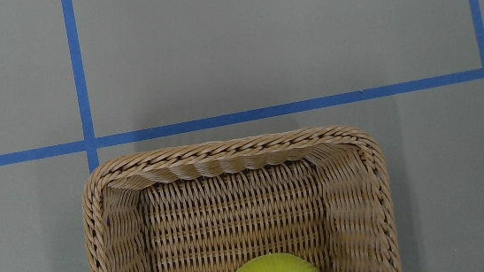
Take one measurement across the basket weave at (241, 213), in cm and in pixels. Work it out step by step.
Real size ≈ 24.9 cm
Edges: (84, 213), (392, 213)
Apparent size = 392 − 84 = 308 px
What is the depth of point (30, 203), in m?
0.39
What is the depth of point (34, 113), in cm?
39.4
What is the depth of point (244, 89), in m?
0.40
